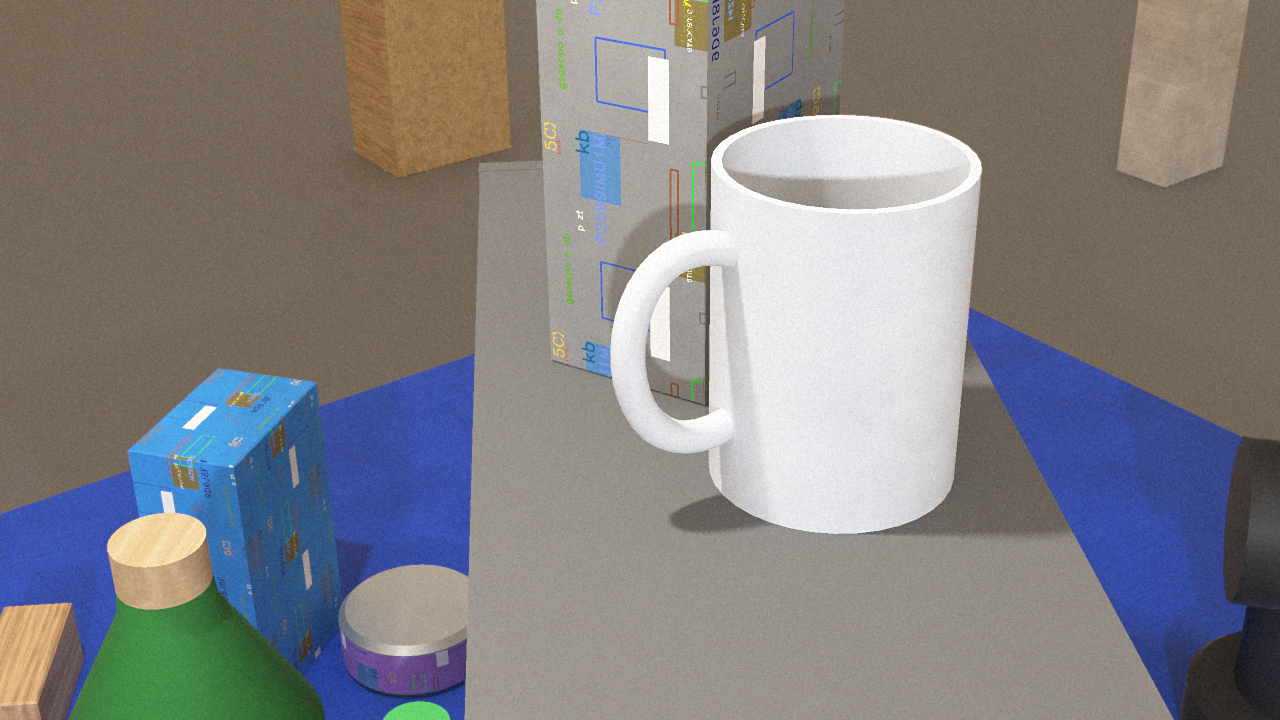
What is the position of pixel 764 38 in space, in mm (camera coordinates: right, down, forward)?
(40, -102, 533)

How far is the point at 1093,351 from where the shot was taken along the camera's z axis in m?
2.82

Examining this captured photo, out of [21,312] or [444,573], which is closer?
[444,573]

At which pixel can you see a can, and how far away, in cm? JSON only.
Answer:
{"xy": [407, 630], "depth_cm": 93.0}

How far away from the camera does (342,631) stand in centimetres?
93.6

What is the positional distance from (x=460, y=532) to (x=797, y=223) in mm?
663

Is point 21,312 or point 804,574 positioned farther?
point 21,312

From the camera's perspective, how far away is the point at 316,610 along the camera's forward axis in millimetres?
956

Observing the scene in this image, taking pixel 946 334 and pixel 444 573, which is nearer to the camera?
pixel 946 334

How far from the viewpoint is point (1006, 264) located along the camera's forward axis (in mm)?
3134

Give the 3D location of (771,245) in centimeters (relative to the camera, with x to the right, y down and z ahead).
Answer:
(3.6, -3.1, 45.8)

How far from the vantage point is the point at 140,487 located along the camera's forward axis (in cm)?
86.6

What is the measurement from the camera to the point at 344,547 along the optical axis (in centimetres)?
106.4

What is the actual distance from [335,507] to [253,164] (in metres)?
2.66

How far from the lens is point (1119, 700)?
16.77 inches

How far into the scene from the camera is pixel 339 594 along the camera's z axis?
983 mm

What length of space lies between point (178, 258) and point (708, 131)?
111.69 inches

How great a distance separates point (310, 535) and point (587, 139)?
46.1 centimetres
